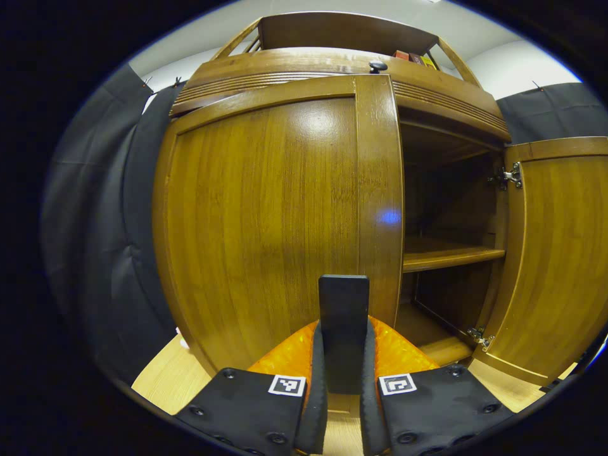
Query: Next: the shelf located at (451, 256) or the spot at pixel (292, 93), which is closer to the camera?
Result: The spot at pixel (292, 93) is closer to the camera.
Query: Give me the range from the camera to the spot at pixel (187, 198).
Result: About 21.3 cm from the camera.
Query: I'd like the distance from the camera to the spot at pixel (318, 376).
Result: 7.1 cm from the camera.
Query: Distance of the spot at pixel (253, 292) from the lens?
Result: The depth is 20.3 cm.
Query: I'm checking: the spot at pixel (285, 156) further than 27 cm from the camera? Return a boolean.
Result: false
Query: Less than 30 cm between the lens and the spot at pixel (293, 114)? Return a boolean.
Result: true
